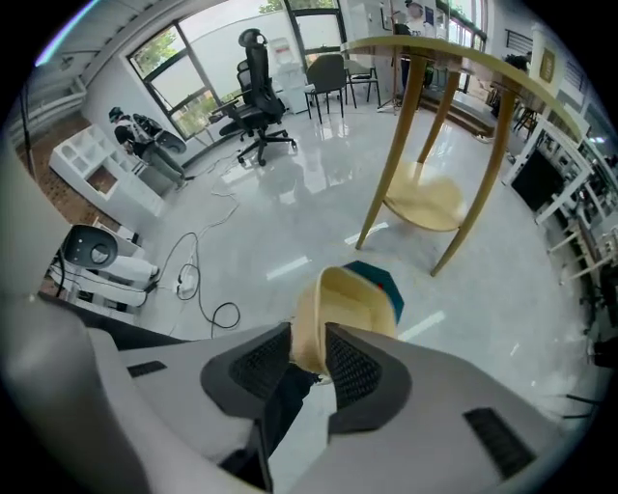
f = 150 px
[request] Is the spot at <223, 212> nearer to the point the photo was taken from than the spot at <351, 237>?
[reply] No
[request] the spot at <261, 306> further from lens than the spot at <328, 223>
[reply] No
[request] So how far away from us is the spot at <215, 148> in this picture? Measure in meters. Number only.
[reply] 2.082
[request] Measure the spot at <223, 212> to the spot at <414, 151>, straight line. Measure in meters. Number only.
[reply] 1.759
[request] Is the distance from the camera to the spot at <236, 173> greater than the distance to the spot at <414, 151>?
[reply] Yes
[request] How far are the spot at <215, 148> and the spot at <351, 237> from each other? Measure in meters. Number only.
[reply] 2.962
